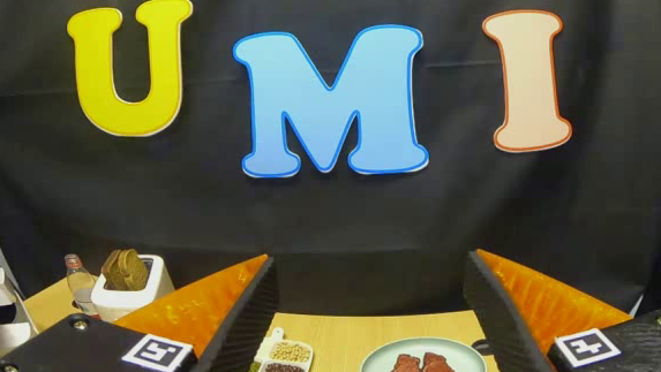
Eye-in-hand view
The z-distance from the camera to the point at x=536, y=92 is twenty-four inches.
The camera is separated from the point at x=374, y=187 by twenty-eight inches.
Relative to the camera, the point at x=504, y=83 sits at a depth of twenty-four inches.
The camera sees the point at x=417, y=24 at a depth of twenty-four inches.
Looking through the camera, the point at x=315, y=324 is about twenty-nine inches away.
The distance between the lens and the point at x=323, y=347 is twenty-six inches.
Seen from the camera, the point at x=100, y=5 lies at a depth of twenty-five inches.
